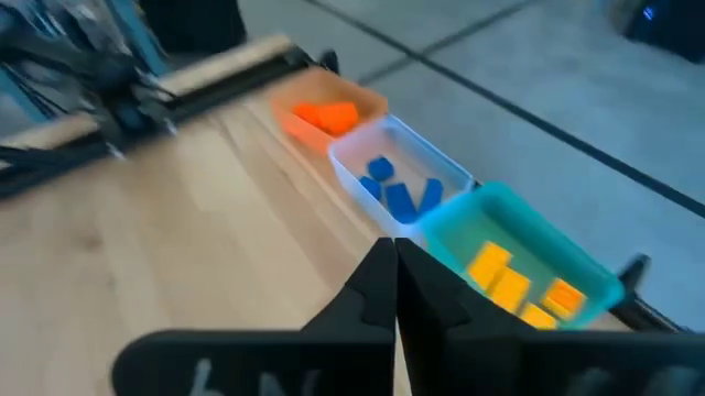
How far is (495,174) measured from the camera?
63.21 inches

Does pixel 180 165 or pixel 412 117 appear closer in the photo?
pixel 180 165

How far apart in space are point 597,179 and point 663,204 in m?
0.248

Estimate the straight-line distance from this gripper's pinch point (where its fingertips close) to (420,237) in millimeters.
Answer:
357

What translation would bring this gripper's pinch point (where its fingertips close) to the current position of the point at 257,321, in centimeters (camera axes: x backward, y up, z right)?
(-32.9, -13.5, -12.7)

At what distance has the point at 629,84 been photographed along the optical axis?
1942mm

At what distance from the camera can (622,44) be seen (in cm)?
219.3

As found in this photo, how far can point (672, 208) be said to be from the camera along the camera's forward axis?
142.5 cm

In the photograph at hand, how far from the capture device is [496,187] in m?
0.469

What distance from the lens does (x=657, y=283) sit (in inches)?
49.04

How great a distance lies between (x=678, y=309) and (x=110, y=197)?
5.439 ft

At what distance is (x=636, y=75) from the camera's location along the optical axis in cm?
198.8

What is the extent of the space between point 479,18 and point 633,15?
930mm

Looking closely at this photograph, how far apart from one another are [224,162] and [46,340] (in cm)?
34.3

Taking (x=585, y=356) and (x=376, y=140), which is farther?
(x=376, y=140)

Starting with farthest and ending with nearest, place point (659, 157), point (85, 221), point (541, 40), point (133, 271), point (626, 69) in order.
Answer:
point (541, 40) → point (626, 69) → point (659, 157) → point (85, 221) → point (133, 271)

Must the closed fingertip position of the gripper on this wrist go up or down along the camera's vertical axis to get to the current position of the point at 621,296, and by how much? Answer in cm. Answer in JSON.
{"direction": "down", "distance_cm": 8.6}

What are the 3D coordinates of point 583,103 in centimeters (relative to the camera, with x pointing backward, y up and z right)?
(-186.5, 49.2, 122.1)

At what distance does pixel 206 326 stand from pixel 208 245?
121mm

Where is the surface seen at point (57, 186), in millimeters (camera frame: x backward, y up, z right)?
(-626, 19, -521)

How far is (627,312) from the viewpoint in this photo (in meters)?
0.398

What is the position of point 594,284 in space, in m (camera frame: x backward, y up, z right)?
(-0.397, -0.098, 0.272)

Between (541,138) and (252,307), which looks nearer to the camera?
(252,307)

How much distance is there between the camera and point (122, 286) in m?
0.485

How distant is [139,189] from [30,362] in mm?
277

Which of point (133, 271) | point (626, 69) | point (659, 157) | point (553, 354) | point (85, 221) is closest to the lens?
point (553, 354)

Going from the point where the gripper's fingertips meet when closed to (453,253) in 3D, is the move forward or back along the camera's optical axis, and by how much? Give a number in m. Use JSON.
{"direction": "forward", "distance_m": 0.356}
